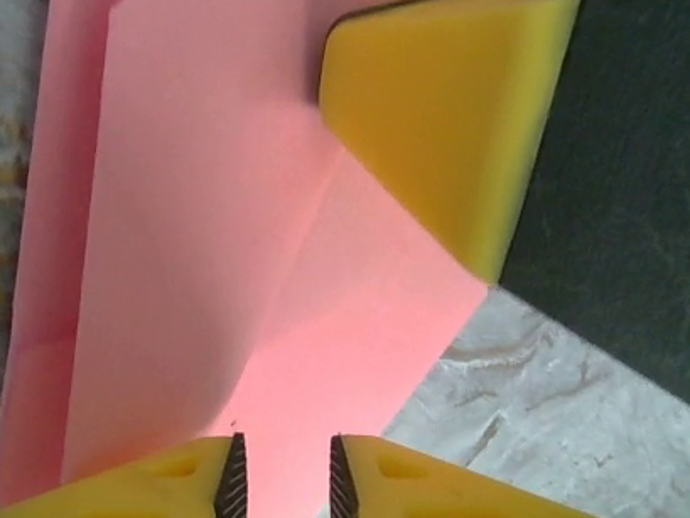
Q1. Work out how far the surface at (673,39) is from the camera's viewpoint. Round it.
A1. ~0.07 m

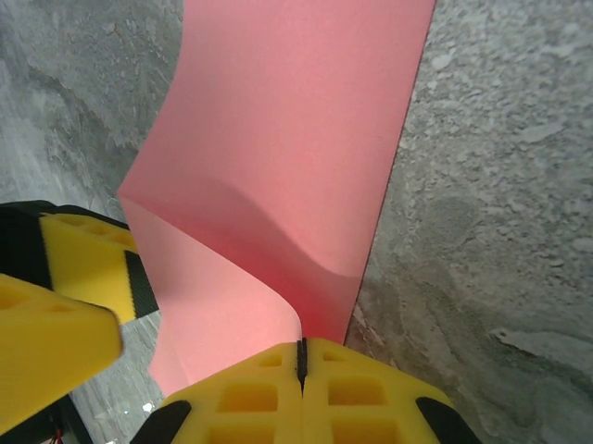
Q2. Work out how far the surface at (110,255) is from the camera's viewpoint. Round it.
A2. ~0.14 m

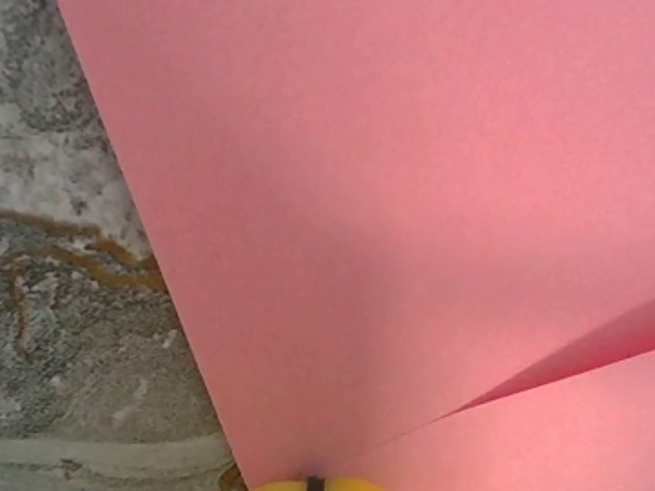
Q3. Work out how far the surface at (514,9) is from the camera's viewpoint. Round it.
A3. ~0.08 m

